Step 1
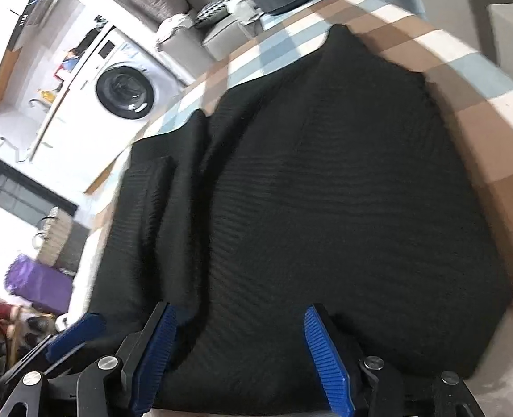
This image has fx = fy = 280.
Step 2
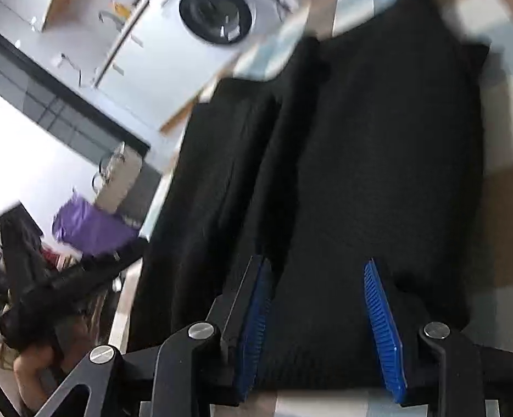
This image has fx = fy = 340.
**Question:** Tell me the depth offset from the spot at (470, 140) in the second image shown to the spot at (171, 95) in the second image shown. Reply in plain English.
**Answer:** The distance from the camera to the spot at (171, 95) in the second image shown exceeds that to the spot at (470, 140) in the second image shown by 288 cm.

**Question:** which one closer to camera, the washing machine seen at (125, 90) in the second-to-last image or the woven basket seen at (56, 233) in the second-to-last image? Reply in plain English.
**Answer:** The nearer to the camera, of the washing machine seen at (125, 90) in the second-to-last image and the woven basket seen at (56, 233) in the second-to-last image, is the woven basket.

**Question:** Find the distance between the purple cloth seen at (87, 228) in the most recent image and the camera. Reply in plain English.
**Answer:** The z-distance from the camera to the purple cloth seen at (87, 228) in the most recent image is 176 cm.

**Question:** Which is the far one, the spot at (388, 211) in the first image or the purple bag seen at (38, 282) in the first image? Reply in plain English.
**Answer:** For the spot at (388, 211) in the first image versus the purple bag seen at (38, 282) in the first image, the deeper object is the purple bag seen at (38, 282) in the first image.

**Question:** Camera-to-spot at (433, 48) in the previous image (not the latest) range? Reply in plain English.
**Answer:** The estimated depth of the spot at (433, 48) in the previous image (not the latest) from the camera is 20 cm.

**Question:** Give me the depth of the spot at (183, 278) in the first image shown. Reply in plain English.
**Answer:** Judging by eye, the spot at (183, 278) in the first image shown is 21 cm from the camera.

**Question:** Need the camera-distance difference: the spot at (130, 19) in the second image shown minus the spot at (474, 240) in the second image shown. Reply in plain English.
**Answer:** From the camera, the spot at (130, 19) in the second image shown is more distant than the spot at (474, 240) in the second image shown by 224 cm.

